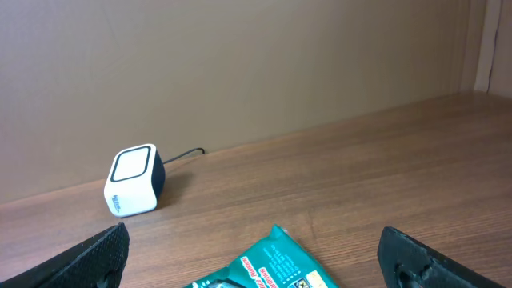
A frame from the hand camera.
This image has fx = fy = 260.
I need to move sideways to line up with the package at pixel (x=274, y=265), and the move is 2.1 centimetres to the right.
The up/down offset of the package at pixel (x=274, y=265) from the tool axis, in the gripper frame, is 15.6 centimetres down.
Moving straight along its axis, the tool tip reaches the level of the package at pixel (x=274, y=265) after 12.0 centimetres.
